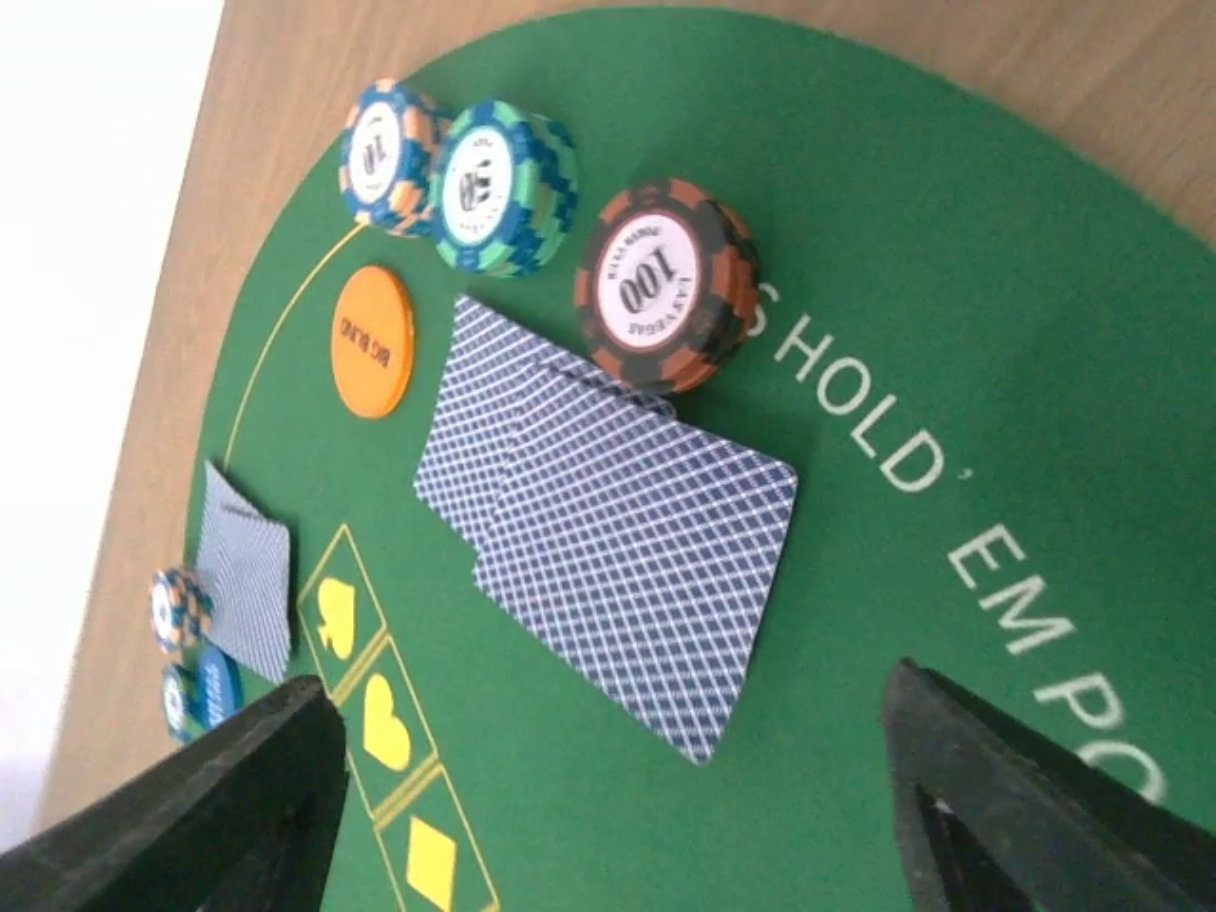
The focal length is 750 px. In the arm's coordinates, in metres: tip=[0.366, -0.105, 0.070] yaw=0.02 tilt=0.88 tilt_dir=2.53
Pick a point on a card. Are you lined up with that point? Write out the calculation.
Card: at (631, 550)
Where the gripper would land if lowered straight down: (828, 639)
Error right in the picture ≈ -0.044 m
Error up in the picture ≈ 0.015 m
Picture right, in the arm's axes = (cos(yaw), sin(yaw)) = (cos(0.02), sin(0.02)) = (1.000, 0.020)
Picture up, in the arm's axes = (-sin(yaw), cos(yaw)) = (-0.020, 1.000)
Move = error right × picture right + error up × picture up = -0.044 × (1.000, 0.020) + 0.015 × (-0.020, 1.000) = (-0.044, 0.014) m
New position = tip + move = (0.366, -0.105) + (-0.044, 0.014) = (0.322, -0.091) m
Distance to move = √((-0.044)² + 0.014²) = 0.046 m
Lined up (within 0.02 m)? 0.046 ≥ 0.02, so no
